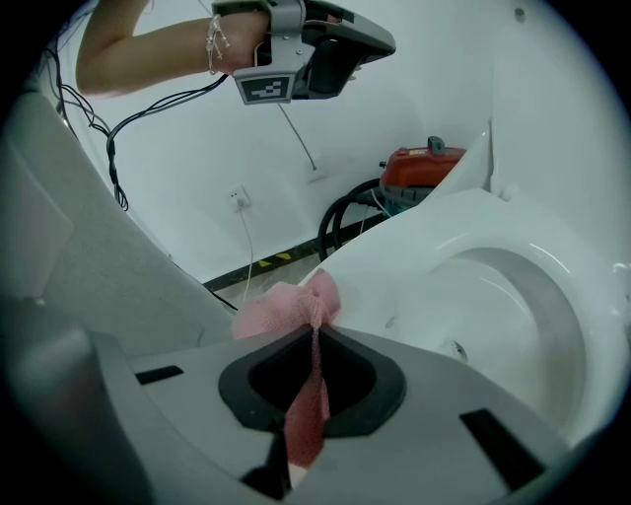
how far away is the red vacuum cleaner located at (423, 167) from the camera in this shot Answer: About 323mm
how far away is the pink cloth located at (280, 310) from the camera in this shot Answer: About 113mm
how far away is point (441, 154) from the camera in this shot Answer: About 282mm
